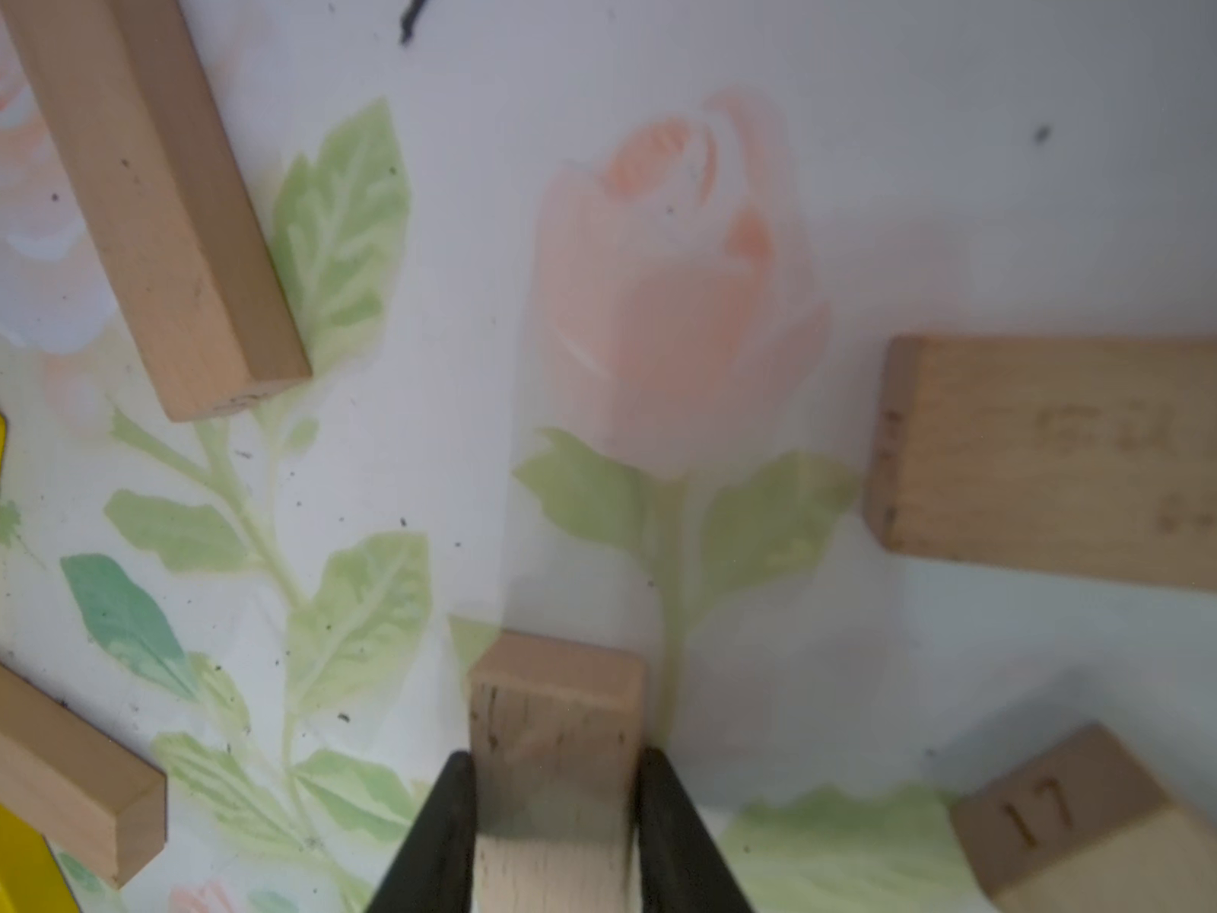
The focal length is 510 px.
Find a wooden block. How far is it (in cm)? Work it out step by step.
Pixel: (1093, 458)
Opposite edges: (1080, 574), (1083, 339)
Size in pixels = √((1083 − 1080)² + (574 − 339)²) = 235 px
True size ≈ 2.5 cm
Depth = focal length × true size / size in pixels = 510 × 2.5 / 235 = 5.4 cm
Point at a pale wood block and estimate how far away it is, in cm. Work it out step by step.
Pixel: (109, 55)
Opposite edges: (85, 218), (233, 159)
Size in pixels = √((233 − 85)² + (218 − 159)²) = 159 px
True size ≈ 2.8 cm
Depth = focal length × true size / size in pixels = 510 × 2.8 / 159 = 9.0 cm
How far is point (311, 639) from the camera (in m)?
0.122
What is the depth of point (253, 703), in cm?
13.4
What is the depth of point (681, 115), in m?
0.074
